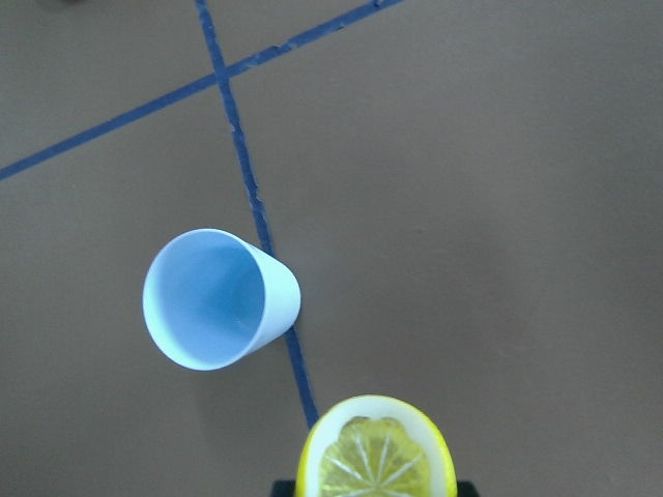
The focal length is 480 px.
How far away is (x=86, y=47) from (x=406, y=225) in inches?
12.45

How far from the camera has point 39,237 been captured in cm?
40.0

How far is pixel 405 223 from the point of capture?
1.056ft

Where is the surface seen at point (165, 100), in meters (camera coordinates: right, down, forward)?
(-0.134, -0.117, 0.382)

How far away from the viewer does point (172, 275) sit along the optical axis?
0.941 ft

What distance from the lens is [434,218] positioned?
1.041 feet

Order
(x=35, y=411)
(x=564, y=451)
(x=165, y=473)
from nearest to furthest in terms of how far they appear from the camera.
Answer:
(x=564, y=451) → (x=165, y=473) → (x=35, y=411)

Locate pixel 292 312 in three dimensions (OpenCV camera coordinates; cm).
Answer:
(-2.6, 4.3, 31.4)

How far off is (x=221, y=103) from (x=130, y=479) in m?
0.29

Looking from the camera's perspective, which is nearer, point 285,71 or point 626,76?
point 626,76

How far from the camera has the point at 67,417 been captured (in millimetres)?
373

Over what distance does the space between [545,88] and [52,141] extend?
389 millimetres

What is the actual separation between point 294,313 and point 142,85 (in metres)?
0.23

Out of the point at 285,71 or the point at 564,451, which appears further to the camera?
the point at 285,71

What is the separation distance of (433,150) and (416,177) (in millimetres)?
21

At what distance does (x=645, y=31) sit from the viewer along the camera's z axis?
29.6 centimetres

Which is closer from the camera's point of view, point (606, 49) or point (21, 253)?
point (606, 49)

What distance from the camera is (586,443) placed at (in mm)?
281

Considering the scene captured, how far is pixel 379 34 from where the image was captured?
34.1 centimetres

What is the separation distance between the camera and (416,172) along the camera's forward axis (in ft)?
1.06

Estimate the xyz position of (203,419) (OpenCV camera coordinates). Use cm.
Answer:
(-9.3, 12.4, 34.3)

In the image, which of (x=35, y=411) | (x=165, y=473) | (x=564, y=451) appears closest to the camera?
(x=564, y=451)

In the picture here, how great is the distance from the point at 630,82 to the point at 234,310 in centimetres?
29.7
